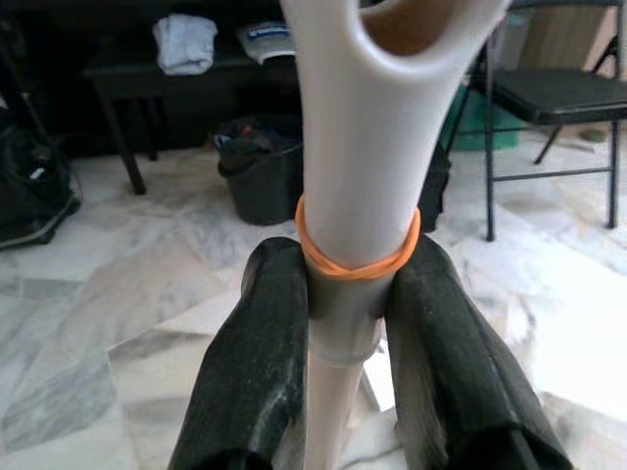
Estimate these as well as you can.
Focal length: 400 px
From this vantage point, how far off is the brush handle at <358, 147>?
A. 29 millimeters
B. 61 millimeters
B
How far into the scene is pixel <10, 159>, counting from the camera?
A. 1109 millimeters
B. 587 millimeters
A
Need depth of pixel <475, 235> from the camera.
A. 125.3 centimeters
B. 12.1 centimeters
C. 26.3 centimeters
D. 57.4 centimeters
A
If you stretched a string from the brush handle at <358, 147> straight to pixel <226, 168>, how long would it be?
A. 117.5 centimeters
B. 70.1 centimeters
A
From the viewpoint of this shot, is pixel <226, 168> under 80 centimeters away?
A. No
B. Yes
A
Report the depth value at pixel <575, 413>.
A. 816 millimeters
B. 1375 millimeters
A
